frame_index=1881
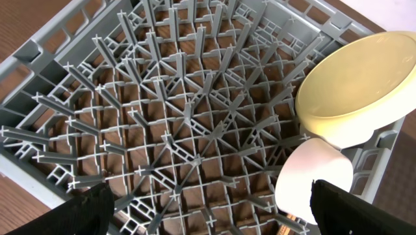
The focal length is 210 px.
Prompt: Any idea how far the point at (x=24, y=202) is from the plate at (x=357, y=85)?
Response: around 20.0 in

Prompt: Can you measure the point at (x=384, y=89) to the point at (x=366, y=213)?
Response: around 9.5 in

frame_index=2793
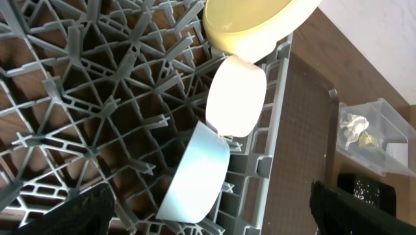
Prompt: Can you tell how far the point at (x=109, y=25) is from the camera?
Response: around 11.2 in

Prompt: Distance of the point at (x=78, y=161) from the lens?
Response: around 10.2 in

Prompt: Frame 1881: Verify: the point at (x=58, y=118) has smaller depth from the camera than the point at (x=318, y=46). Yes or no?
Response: yes

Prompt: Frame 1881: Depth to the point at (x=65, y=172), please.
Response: around 12.9 in

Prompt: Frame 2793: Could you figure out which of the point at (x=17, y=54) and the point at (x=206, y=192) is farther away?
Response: the point at (x=17, y=54)

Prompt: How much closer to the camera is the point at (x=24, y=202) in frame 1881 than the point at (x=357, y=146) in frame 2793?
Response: 10.2 in

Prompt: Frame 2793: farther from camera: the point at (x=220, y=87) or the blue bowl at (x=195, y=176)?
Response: the point at (x=220, y=87)

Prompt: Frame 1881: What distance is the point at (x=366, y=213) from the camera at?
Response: around 2.5 in

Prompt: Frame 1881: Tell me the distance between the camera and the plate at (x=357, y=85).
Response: around 10.8 in

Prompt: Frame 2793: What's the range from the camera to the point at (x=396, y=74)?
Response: around 30.1 in

